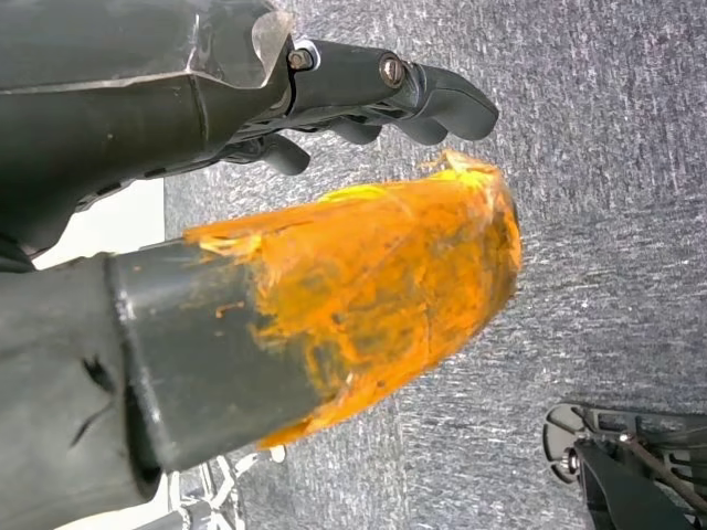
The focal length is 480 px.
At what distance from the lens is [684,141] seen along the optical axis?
1.703ft

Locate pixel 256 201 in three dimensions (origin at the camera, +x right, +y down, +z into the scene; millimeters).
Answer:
(-208, -137, 1026)

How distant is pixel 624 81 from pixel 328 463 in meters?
0.746

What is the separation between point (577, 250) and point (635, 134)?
151mm

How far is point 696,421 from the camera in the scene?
0.490 metres

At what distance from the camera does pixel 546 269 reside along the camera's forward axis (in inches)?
24.27

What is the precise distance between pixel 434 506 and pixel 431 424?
0.122 meters

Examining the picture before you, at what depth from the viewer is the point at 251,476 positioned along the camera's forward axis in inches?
39.78

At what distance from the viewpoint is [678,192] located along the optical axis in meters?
0.521

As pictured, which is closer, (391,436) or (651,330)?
(651,330)

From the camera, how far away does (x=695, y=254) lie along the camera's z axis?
508 mm

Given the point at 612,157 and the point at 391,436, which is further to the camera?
the point at 391,436

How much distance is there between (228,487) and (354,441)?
39.4 cm

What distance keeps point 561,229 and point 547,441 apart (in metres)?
0.268

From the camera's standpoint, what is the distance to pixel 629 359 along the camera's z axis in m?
0.546

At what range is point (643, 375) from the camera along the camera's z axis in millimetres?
535

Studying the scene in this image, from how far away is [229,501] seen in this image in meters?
1.048

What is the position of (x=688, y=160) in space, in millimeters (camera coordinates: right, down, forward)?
(369, -115, 515)

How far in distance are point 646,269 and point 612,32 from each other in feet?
0.961

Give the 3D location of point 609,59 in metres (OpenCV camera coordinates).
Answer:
(0.314, -0.253, 0.574)

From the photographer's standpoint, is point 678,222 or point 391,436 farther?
point 391,436
